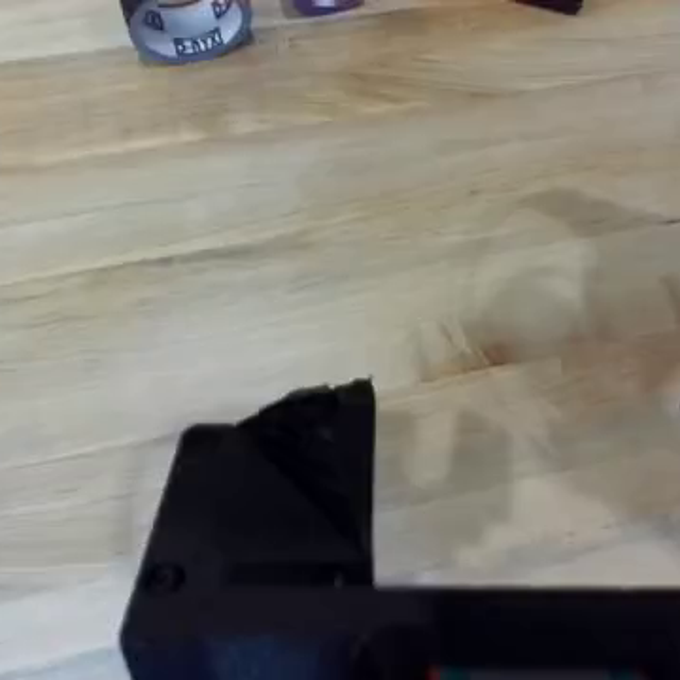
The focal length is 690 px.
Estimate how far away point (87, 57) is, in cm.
56.0
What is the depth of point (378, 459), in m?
0.53
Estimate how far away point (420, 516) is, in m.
0.53
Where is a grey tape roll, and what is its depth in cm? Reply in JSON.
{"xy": [184, 34], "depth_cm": 55.8}
